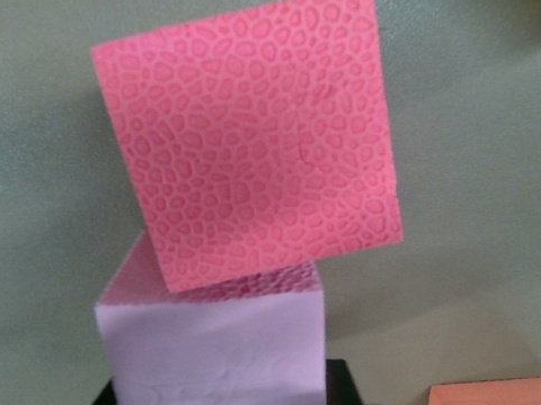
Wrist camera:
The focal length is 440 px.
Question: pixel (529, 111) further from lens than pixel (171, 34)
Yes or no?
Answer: yes

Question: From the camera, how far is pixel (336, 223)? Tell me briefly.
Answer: 100mm or so.

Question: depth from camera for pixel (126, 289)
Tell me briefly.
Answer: Around 115mm.

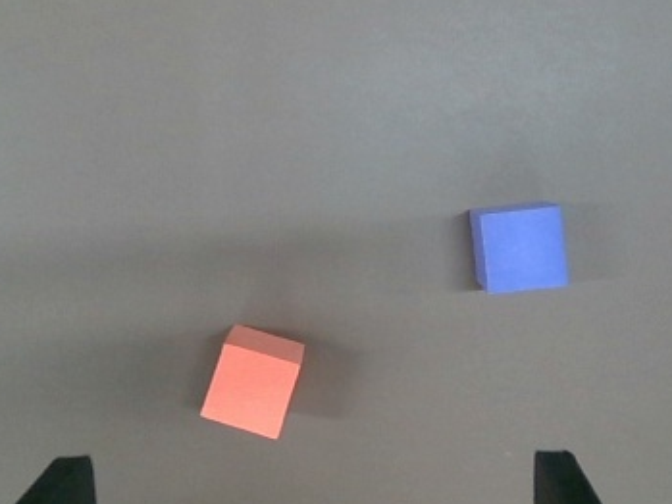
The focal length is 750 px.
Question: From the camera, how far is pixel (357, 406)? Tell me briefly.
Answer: 624mm or so.

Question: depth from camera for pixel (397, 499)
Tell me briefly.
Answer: Around 633mm.

